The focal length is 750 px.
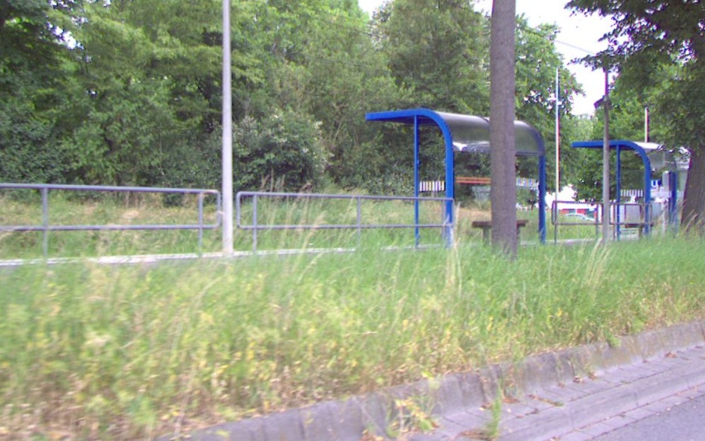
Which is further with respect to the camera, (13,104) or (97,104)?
(97,104)

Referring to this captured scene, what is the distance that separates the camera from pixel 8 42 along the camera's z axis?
23717 millimetres

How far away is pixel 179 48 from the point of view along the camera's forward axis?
21856 mm

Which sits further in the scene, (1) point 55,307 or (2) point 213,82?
(2) point 213,82

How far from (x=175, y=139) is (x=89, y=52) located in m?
4.20

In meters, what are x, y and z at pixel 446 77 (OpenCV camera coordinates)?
(4.01, -5.98, 33.19)

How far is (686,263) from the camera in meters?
9.15

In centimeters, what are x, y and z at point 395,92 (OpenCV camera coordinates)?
(167, -495, 3026)

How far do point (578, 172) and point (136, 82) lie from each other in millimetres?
32767

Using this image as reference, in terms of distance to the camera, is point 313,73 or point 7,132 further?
point 313,73

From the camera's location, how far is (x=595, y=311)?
6.80 metres

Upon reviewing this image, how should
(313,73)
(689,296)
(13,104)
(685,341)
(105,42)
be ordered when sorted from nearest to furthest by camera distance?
(685,341), (689,296), (13,104), (105,42), (313,73)

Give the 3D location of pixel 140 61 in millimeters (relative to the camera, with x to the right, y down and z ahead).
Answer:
(-6818, -4893, 23468)

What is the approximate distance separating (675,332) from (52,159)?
1807cm

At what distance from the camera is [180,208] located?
920 inches

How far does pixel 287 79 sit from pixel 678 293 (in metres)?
21.0

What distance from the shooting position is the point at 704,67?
14.9m

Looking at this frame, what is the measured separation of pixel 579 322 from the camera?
6.59 metres

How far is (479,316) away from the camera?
6262 mm

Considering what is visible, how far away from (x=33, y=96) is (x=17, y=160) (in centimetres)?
192

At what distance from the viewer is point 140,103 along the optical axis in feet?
72.0

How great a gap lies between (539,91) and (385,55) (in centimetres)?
1500

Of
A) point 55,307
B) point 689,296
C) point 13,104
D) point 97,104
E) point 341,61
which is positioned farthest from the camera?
point 341,61
